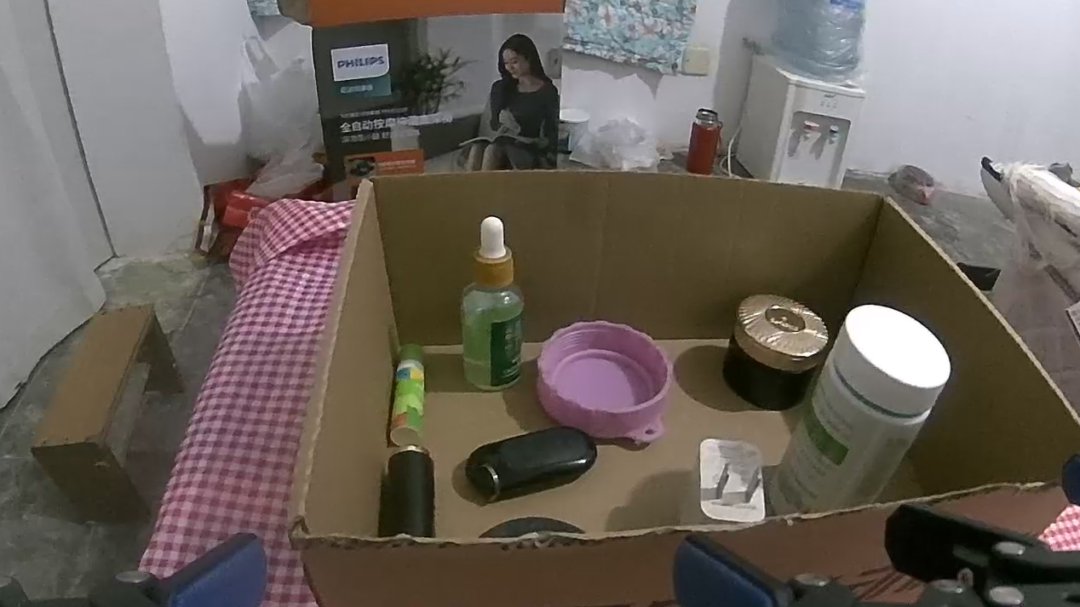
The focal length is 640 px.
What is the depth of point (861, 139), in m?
1.591
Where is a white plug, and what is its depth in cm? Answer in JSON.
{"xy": [731, 482], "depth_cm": 25.8}
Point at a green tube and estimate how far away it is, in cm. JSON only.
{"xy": [407, 393], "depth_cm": 34.6}
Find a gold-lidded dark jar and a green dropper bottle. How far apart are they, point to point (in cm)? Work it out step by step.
Gold-lidded dark jar: pixel (776, 351), depth: about 32.7 cm
Green dropper bottle: pixel (492, 321), depth: about 33.9 cm
Offset in the image plane: about 15.9 cm
Depth offset = 33.9 - 32.7 = 1.2 cm
Total distance = sqrt(offset in the image plane^2 + depth offset^2) = sqrt(15.9^2 + 1.2^2) = 15.9 cm
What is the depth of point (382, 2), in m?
0.907
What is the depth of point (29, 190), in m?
0.970
